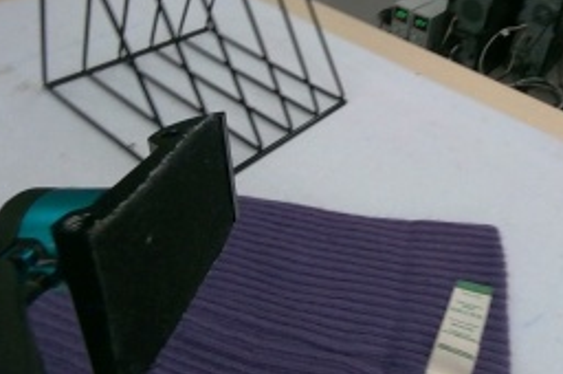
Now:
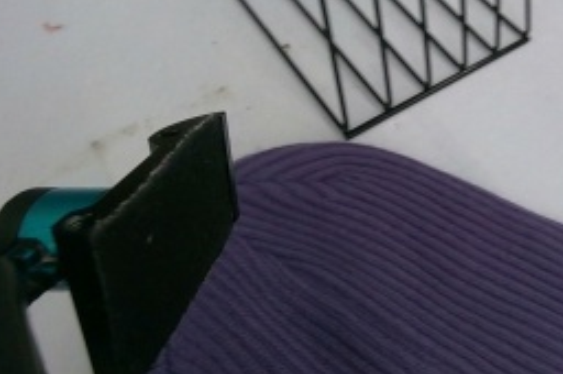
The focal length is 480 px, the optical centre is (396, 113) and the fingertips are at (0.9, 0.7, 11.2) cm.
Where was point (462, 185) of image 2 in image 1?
[290, 206]
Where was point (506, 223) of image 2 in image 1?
[330, 224]
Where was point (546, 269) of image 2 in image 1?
[368, 249]
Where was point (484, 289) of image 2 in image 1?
[316, 274]
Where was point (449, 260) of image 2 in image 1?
[282, 260]
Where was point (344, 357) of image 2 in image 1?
[191, 353]
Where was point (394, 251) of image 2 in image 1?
[233, 264]
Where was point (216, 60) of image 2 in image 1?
[64, 168]
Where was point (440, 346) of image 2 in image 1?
[279, 324]
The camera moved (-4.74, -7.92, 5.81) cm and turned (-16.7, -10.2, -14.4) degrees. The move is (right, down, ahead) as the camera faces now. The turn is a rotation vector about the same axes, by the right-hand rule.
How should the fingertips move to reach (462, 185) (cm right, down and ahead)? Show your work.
Same point in image 1: (290, 206)
Lens distortion: small
Corrected for the turn = (290, 206) rotated by (16.7, 10.2, 14.4) degrees = (376, 48)
Disparity in y = 48 - 185 = -137 px
Pixels from centre = 48 - 113 = -65 px
Depth = (focal length * move down - pixels from centre * move ahead) / disparity = (480 * (-7.92) - (-65) * 5.81) / (-137) = (-3801.6 - (-377.65)) / (-137) = -3423.95 / (-137) = 25.0 cm
Right of the camera = (x - centre x) * depth / focal length = (462 - 396) * 25.0 / 480 = 3.4 cm
Down from the camera = (y - centre y) * depth / focal length = (185 - 113) * 25.0 / 480 = 3.8 cm
From the fingertips = (right, down, depth) - fingertips = (3.4, 3.8, 25.0) - (0.9, 0.7, 11.2) = (2.5, 3.1, 13.8) cm
Between the fingers? no
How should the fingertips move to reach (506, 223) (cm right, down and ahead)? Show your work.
Same point in image 1: (330, 224)
Lens distortion: small
Corrected for the turn = (330, 224) rotated by (16.7, 10.2, 14.4) degrees = (409, 74)
Disparity in y = 74 - 223 = -149 px
Pixels from centre = 74 - 113 = -39 px
Depth = (focal length * move down - pixels from centre * move ahead) / disparity = (480 * (-7.92) - (-39) * 5.81) / (-149) = (-3801.6 - (-226.59)) / (-149) = -3575.01 / (-149) = 24.0 cm
Right of the camera = (x - centre x) * depth / focal length = (506 - 396) * 24.0 / 480 = 5.5 cm
Down from the camera = (y - centre y) * depth / focal length = (223 - 113) * 24.0 / 480 = 5.5 cm
From the fingertips = (right, down, depth) - fingertips = (5.5, 5.5, 24.0) - (0.9, 0.7, 11.2) = (4.6, 4.8, 12.8) cm
Between the fingers? no
